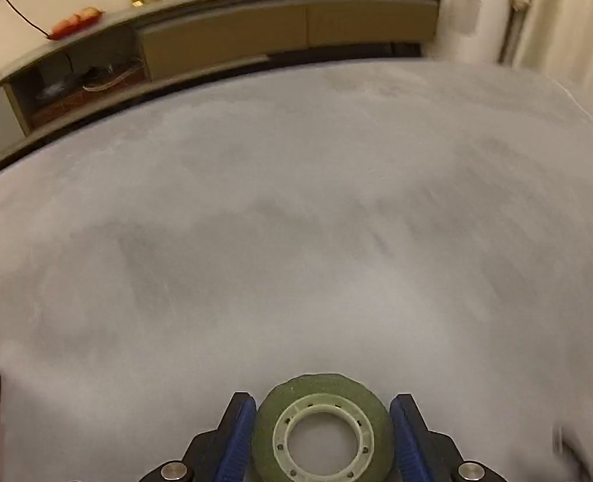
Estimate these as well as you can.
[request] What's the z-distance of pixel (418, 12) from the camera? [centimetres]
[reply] 121.5
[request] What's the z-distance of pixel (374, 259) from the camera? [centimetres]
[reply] 18.3
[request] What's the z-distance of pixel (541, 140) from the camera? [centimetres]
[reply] 27.9
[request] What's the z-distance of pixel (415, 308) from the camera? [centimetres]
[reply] 16.2
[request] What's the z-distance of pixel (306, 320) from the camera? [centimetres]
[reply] 16.0
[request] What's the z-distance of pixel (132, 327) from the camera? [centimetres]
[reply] 16.1
